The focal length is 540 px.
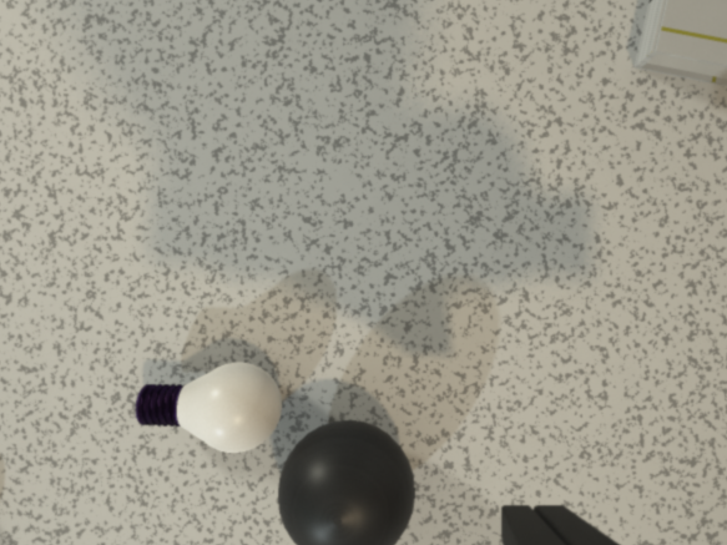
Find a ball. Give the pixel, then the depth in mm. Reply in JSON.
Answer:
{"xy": [346, 493], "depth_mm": 149}

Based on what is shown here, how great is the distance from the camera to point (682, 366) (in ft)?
0.593

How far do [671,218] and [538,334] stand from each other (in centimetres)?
6.0

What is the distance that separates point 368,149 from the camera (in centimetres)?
19.0

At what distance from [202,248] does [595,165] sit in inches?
5.54

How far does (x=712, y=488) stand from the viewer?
0.180 meters

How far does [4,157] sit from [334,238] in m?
0.124

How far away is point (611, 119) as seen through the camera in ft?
0.599

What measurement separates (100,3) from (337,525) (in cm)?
19.4

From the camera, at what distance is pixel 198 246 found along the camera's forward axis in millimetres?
196

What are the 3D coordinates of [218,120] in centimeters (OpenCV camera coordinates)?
(-5.1, -5.4, 19.5)

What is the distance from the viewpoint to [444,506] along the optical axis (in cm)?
18.8

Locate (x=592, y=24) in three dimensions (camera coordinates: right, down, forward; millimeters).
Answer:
(79, -85, 183)

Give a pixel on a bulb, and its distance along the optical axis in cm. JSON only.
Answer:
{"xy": [217, 407], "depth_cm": 16.6}

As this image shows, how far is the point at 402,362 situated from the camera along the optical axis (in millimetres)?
189

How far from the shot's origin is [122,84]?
7.79 inches
